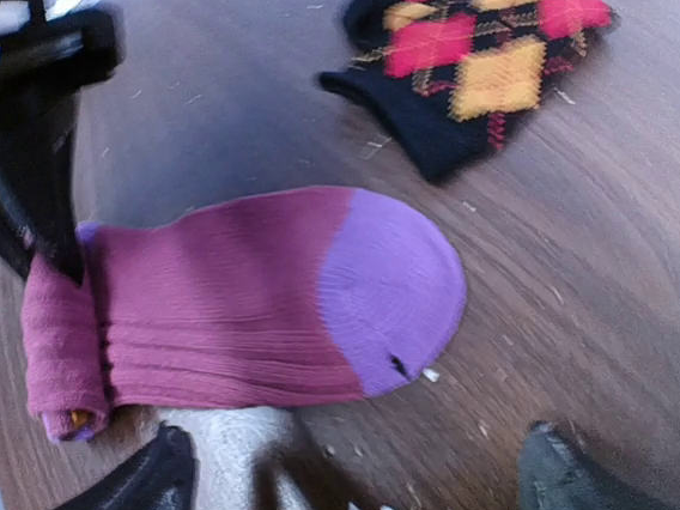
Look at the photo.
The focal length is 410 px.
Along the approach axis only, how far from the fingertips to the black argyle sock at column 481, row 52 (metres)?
~0.116 metres
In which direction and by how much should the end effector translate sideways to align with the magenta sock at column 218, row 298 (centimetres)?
4.6 centimetres left
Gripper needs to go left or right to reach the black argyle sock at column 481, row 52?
Right
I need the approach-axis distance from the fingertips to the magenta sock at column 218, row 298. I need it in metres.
~0.049 metres
